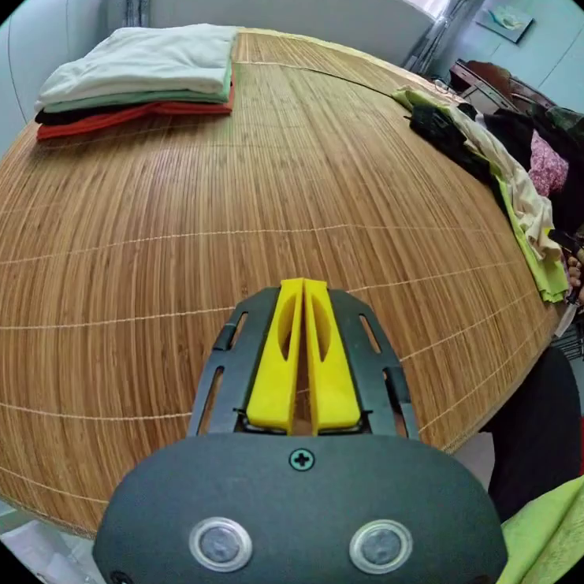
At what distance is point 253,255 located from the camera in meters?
0.205

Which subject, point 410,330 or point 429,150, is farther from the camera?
point 429,150

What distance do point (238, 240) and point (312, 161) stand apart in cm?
16.3

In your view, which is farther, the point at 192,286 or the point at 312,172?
the point at 312,172

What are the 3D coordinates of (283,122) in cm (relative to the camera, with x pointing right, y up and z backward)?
(-1.6, 27.2, -29.7)

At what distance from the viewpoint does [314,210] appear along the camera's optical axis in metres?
0.241

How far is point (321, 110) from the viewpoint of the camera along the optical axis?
34.5 cm

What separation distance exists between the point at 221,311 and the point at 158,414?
100 millimetres

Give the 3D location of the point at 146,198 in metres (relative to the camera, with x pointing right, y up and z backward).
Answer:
(-0.163, 0.103, -0.206)

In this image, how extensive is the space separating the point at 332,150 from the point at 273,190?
0.460ft

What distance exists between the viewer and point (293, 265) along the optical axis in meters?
0.210

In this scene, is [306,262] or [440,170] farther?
[440,170]

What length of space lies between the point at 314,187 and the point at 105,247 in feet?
0.805

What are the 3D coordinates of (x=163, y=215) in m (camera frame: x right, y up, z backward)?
(-0.136, 0.079, -0.204)

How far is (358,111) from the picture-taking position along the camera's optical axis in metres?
0.391

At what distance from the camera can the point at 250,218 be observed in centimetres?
21.8

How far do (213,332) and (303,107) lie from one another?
0.420 meters

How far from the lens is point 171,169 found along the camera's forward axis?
8.87 inches

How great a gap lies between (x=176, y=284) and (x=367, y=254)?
0.654 feet

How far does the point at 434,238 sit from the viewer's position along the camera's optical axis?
0.283 meters

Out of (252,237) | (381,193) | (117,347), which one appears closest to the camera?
(117,347)

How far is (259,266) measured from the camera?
20.3 centimetres

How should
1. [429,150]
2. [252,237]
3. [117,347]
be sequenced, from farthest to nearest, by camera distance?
[429,150]
[252,237]
[117,347]
